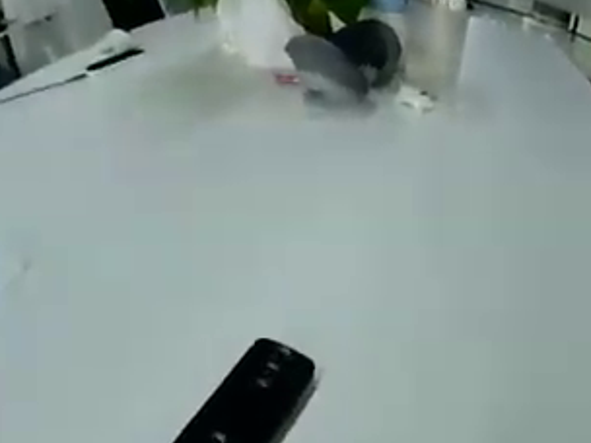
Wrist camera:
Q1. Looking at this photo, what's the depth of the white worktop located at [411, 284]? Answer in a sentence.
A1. The white worktop located at [411, 284] has a depth from the camera of 26.2 cm.

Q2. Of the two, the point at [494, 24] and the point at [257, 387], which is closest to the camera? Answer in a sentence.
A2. Comparing the point at [494, 24] and the point at [257, 387], the smaller distance from the camera belongs to the point at [257, 387].

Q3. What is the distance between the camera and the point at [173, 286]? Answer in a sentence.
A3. From where the picture was taken, the point at [173, 286] is about 25.8 cm away.

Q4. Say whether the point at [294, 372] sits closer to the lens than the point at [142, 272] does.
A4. Yes.

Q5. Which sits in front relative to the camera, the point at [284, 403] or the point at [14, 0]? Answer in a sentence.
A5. Checking the point at [284, 403] against the point at [14, 0], the one with less depth is the point at [284, 403].

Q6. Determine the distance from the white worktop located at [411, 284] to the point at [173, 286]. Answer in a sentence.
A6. The segment joining the white worktop located at [411, 284] and the point at [173, 286] has a length of 15.6 cm.

